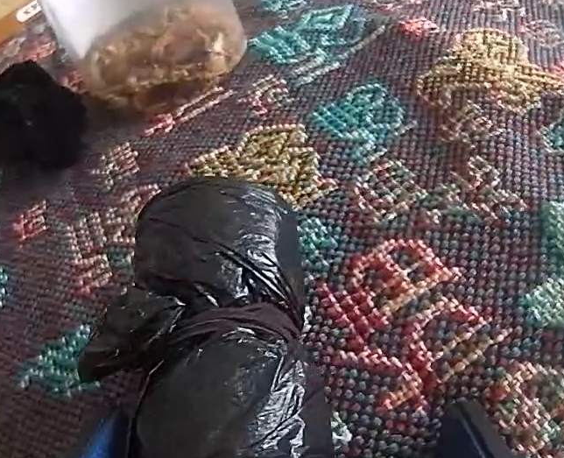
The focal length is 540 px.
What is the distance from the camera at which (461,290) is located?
0.140 meters

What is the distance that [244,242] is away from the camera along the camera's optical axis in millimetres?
131

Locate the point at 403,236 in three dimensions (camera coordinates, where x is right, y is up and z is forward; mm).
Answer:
(36, -2, 157)

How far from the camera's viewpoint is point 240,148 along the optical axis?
206 mm

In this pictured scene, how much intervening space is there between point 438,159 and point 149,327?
110 mm

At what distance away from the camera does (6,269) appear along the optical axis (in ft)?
0.650

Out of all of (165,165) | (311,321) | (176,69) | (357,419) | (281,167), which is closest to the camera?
(357,419)

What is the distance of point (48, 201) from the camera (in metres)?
0.218

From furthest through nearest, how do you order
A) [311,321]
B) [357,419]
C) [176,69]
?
1. [176,69]
2. [311,321]
3. [357,419]

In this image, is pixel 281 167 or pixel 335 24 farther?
pixel 335 24

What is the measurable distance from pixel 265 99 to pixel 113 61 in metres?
0.072

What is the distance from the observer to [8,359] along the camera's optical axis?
167mm

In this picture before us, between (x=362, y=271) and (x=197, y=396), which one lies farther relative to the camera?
(x=362, y=271)

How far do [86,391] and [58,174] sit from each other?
117 millimetres

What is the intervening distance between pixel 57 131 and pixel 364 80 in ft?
0.427

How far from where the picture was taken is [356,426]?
0.124 meters

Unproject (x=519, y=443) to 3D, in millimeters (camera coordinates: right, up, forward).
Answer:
(55, -48, 109)

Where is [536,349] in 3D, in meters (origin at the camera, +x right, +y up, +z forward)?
(0.064, -0.029, 0.122)

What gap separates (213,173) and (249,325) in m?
0.095

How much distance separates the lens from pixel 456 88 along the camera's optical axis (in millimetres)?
190

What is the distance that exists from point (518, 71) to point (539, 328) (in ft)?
0.363

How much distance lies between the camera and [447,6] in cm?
24.0

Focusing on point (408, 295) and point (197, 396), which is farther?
point (408, 295)
